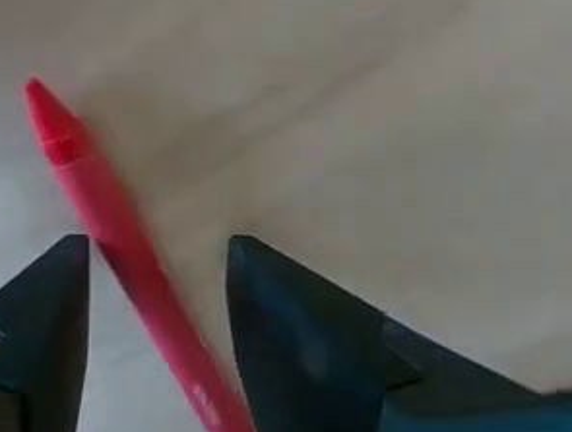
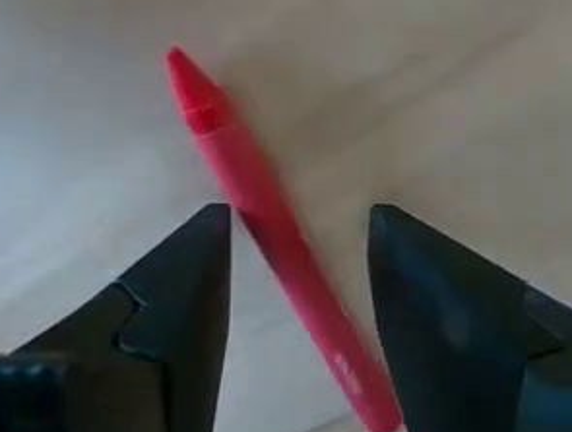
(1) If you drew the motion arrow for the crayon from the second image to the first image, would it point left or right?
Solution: Left
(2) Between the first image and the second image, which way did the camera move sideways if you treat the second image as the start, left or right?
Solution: Right
